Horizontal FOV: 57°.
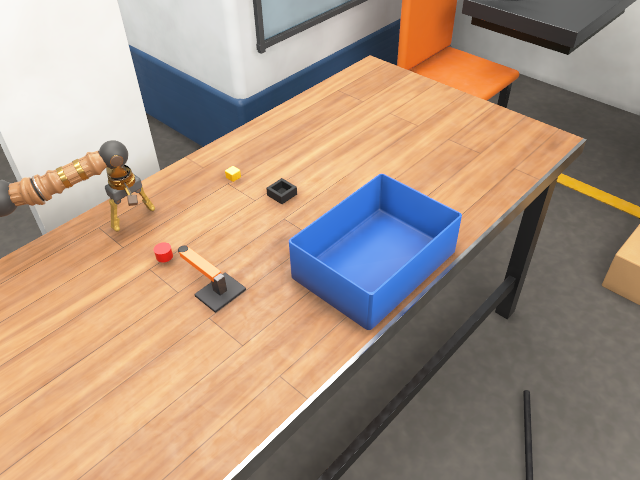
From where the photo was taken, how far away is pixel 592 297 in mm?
2540

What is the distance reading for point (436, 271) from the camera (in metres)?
1.503

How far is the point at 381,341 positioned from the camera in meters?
1.378

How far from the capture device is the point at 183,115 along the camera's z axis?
334.2 centimetres

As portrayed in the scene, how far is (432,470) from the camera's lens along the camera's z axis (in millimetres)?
2000

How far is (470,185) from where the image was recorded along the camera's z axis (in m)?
1.754

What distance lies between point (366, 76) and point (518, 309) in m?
1.155

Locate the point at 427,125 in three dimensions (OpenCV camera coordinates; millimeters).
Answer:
(361, -385, 1992)

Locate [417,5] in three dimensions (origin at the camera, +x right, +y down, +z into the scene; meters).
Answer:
(0.461, -1.109, 2.804)

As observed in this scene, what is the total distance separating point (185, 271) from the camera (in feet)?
4.984

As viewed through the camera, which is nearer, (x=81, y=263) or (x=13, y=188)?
(x=13, y=188)

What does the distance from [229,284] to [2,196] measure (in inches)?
23.21

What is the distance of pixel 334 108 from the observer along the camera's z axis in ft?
6.828

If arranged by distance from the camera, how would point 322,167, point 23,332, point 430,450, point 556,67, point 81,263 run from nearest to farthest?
1. point 23,332
2. point 81,263
3. point 322,167
4. point 430,450
5. point 556,67

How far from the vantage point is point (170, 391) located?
1.263 m

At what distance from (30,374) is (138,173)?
125.9cm

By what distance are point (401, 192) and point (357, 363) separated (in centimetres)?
48.9

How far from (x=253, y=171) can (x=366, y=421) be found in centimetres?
99.3

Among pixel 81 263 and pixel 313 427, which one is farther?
pixel 313 427

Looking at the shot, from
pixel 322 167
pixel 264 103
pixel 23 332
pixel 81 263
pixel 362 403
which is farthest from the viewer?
pixel 264 103

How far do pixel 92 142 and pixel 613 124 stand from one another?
291.1cm

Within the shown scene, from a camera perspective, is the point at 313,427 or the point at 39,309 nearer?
the point at 39,309

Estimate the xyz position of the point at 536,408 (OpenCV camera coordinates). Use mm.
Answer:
(790, 615, 2162)
